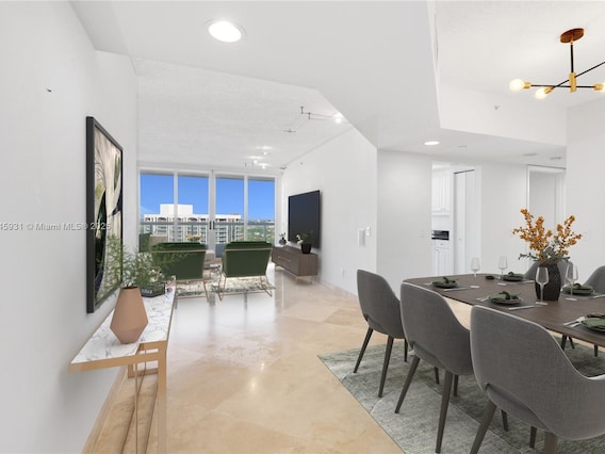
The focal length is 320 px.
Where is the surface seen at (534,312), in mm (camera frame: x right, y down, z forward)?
(1406, 519, 1892)

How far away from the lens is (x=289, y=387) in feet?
8.03

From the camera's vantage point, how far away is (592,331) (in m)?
1.54

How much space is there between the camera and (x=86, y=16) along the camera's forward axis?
161cm

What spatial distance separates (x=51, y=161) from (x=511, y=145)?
463 centimetres

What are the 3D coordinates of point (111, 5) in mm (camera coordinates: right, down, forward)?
(-884, -1027, 1534)

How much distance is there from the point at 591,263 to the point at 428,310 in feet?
11.2

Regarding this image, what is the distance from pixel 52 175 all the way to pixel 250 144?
17.1 ft

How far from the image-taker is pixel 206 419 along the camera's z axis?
6.79ft

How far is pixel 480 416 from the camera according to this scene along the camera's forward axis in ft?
6.63

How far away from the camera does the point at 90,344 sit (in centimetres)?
165

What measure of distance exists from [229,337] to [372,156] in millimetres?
3090

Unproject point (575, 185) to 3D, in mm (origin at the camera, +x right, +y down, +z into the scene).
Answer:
(3438, -515, 3902)

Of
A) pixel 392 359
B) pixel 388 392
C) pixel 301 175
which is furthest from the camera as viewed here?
pixel 301 175

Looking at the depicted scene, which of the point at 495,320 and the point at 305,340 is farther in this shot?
the point at 305,340

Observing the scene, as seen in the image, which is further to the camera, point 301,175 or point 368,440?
point 301,175

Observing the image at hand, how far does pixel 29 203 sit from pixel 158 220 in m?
8.36

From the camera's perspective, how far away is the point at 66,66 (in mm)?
1474

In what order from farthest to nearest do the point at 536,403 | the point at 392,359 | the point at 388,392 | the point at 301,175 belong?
1. the point at 301,175
2. the point at 392,359
3. the point at 388,392
4. the point at 536,403

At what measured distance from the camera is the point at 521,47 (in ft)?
8.61

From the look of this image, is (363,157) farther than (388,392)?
Yes

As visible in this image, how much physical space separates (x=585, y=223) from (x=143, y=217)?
30.5 ft

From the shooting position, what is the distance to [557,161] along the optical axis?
5.07 metres
